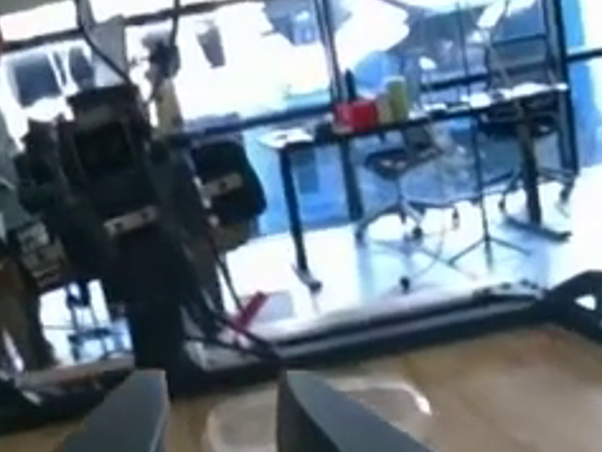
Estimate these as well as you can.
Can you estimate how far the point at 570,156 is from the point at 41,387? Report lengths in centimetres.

Best guess: 456.3 centimetres.

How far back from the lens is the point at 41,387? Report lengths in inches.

It's roughly 30.0 inches from the lens.

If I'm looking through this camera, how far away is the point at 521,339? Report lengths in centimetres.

Somewhere near 79.4 centimetres.

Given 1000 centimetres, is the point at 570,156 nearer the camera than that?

yes

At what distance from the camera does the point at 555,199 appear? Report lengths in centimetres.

That's 491.4 centimetres.

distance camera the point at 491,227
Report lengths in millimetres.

About 4687 millimetres from the camera.

